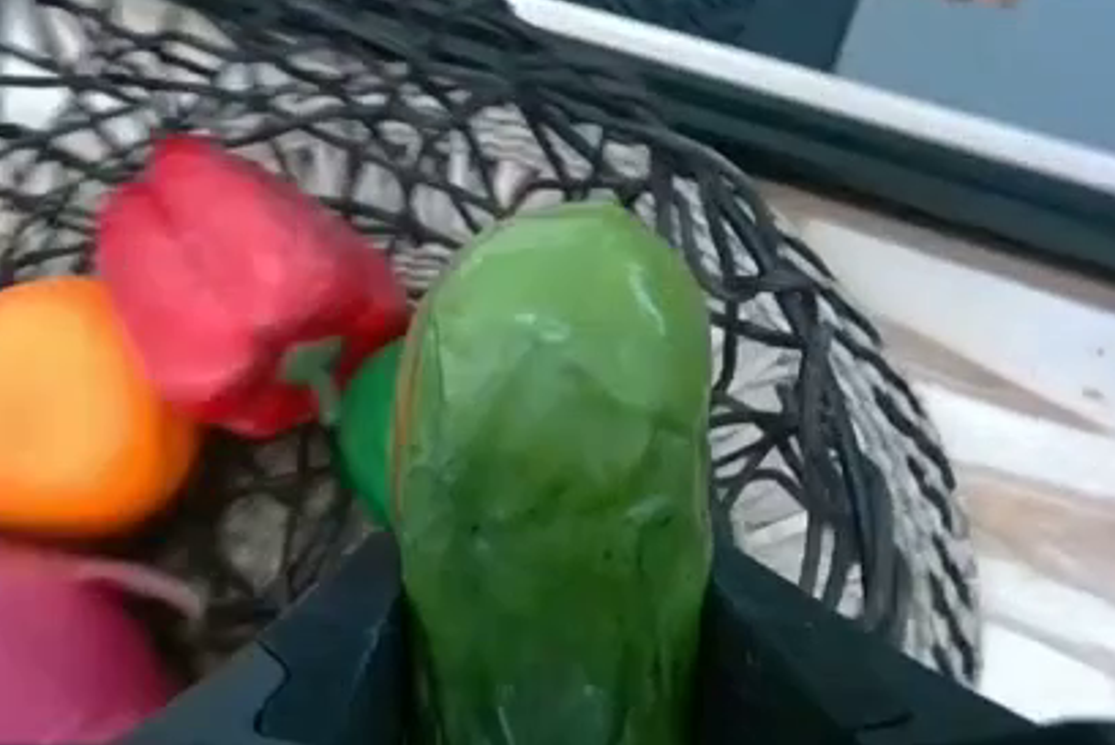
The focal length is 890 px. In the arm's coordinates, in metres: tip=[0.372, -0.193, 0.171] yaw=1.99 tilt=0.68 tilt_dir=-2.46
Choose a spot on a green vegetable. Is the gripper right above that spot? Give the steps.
Green vegetable: pixel (552, 388)
Where the gripper would land: (520, 567)
Error right in the picture ~ 0.007 m
Error up in the picture ~ 0.011 m
Picture right, in the arm's axes = (cos(yaw), sin(yaw)) = (cos(1.99), sin(1.99)) = (-0.407, 0.913)
Picture up, in the arm's axes = (-sin(yaw), cos(yaw)) = (-0.913, -0.407)
Move = error right * picture right + error up * picture up = 0.007 * (-0.407, 0.913) + 0.011 * (-0.913, -0.407) = (-0.013, 0.002) m
Target = tip + move = (0.372, -0.193) + (-0.013, 0.002) = (0.359, -0.191) m
Length of the move = sqrt((-0.013)**2 + 0.002**2) = 0.013 m
Lined up (within 0.02 m)? 0.013 < 0.02, so yes
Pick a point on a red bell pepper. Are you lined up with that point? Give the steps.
Red bell pepper: pixel (254, 290)
Where the gripper would land: (520, 567)
Error right in the picture ~ -0.077 m
Error up in the picture ~ 0.083 m
Picture right, in the arm's axes = (cos(yaw), sin(yaw)) = (cos(1.99), sin(1.99)) = (-0.407, 0.913)
Picture up, in the arm's axes = (-sin(yaw), cos(yaw)) = (-0.913, -0.407)
Move = error right * picture right + error up * picture up = -0.077 * (-0.407, 0.913) + 0.083 * (-0.913, -0.407) = (-0.044, -0.104) m
Target = tip + move = (0.372, -0.193) + (-0.044, -0.104) = (0.328, -0.297) m
Length of the move = sqrt((-0.044)**2 + (-0.104)**2) = 0.113 m
Lined up (within 0.02 m)? 0.113 >= 0.02, so no
